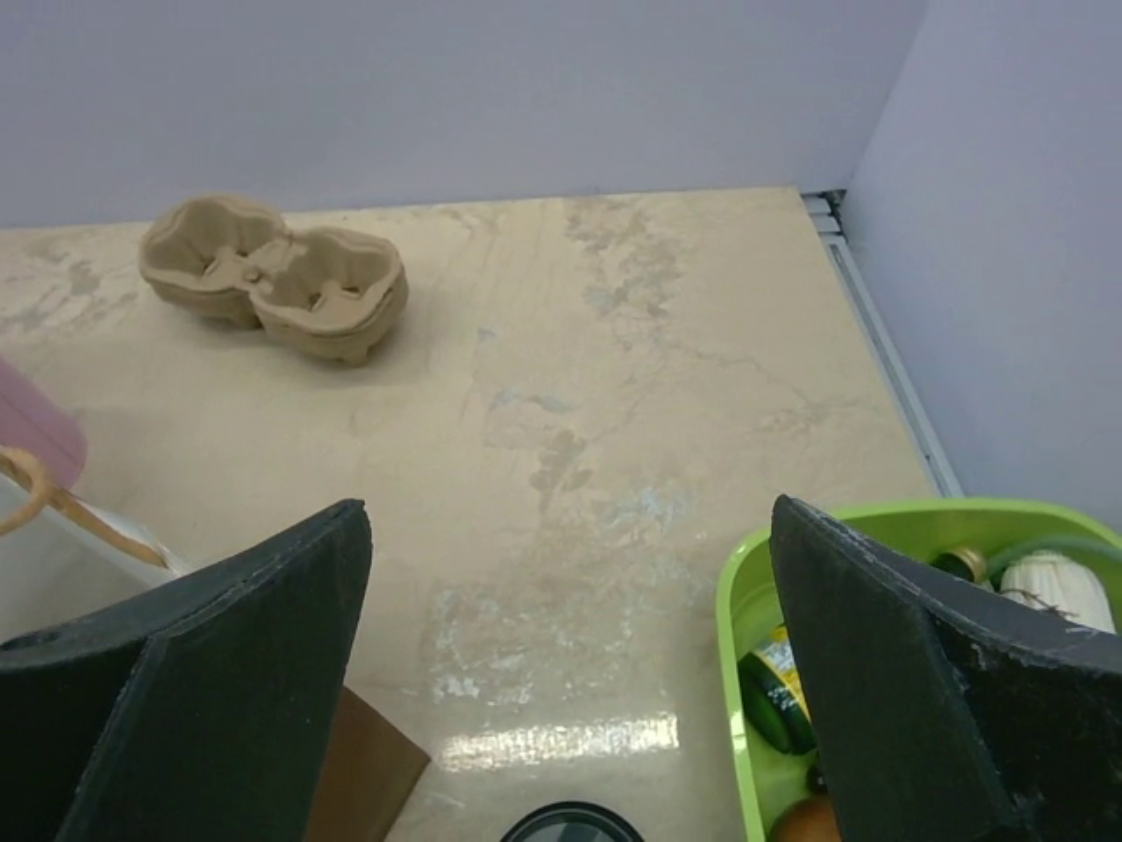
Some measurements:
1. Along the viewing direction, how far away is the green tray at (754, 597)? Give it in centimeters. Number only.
46.3
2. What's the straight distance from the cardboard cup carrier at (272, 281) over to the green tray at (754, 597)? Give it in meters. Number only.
0.436
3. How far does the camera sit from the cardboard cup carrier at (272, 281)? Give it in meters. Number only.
0.544
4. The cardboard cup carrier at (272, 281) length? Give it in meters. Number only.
0.219
